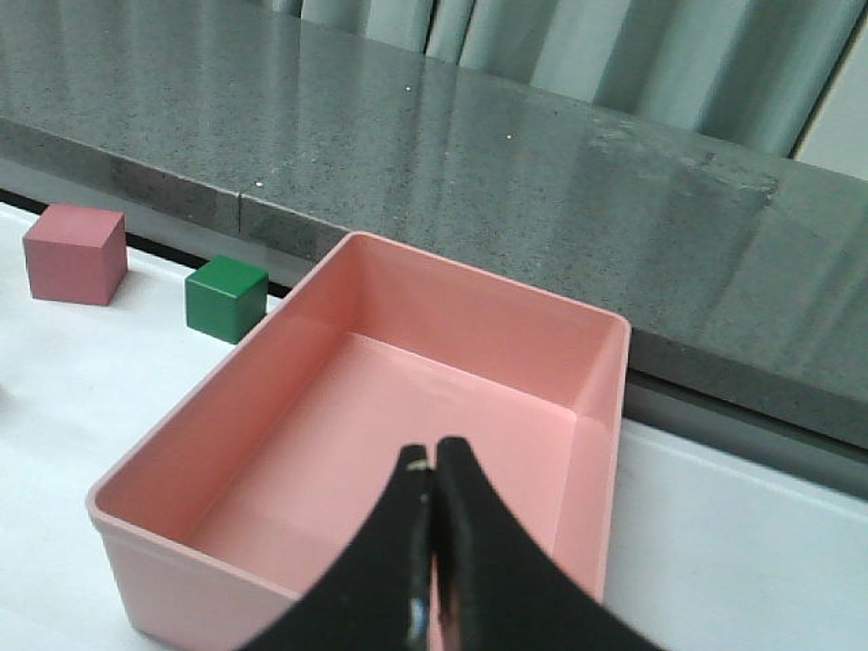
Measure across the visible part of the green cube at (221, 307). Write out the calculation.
True span ~ 6.7 cm
Edges: (213, 335), (236, 260)
Span in the image = sqrt((236 - 213)**2 + (335 - 260)**2) = 78 px
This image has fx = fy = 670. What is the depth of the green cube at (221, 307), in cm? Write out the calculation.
Distance = focal length * true span / span in the image = 670 * 6.7 / 78 = 57.6 cm
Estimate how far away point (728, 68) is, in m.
1.020
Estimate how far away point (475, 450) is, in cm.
51.1
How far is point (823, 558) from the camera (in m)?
0.500
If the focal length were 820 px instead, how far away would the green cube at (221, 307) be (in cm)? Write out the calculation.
Distance = focal length * true span / span in the image = 820 * 6.7 / 78 = 70.4 cm
